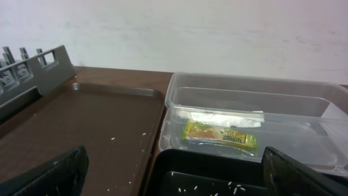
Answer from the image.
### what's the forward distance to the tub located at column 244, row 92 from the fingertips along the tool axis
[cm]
26.9 cm.

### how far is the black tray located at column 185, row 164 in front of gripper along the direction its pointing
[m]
0.129 m.

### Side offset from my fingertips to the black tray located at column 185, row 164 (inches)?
Right by 0.7 in.

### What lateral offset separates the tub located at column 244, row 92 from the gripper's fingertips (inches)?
Right by 5.9 in.

